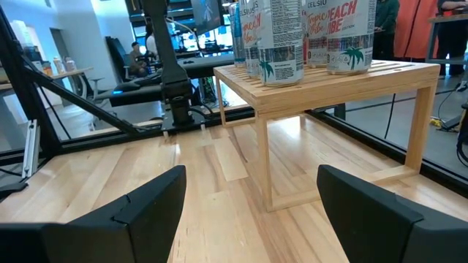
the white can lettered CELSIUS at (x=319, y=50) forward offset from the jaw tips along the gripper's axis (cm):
31.3
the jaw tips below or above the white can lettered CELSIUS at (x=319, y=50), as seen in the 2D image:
below
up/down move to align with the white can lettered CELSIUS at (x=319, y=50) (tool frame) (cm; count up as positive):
4.6
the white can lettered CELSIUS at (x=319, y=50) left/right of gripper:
right
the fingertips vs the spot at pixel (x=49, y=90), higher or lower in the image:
lower
